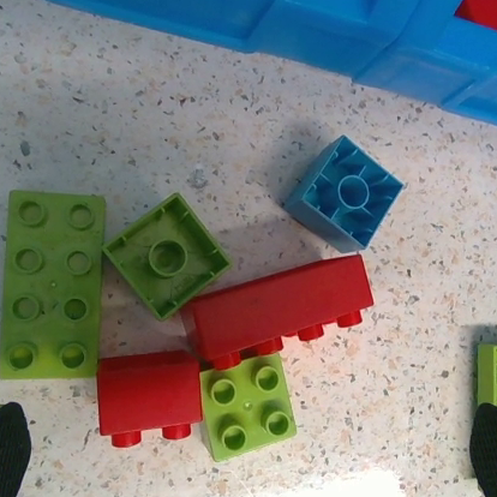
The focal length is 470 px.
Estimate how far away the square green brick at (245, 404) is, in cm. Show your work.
Real size: about 2.9 cm
Edge pixels: (237, 366), (255, 448)
Size in the image = sqrt((255 - 237)^2 + (448 - 366)^2) = 84 px
Depth = focal length * real size / size in the image = 470 * 2.9 / 84 = 16.2 cm
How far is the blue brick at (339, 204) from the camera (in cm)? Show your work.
Real size: about 3.6 cm
Edge pixels: (317, 235), (372, 160)
Size in the image = sqrt((372 - 317)^2 + (235 - 160)^2) = 93 px
Depth = focal length * real size / size in the image = 470 * 3.6 / 93 = 18.2 cm
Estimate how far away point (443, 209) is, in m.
0.214
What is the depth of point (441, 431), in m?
0.205
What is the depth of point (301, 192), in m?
0.178
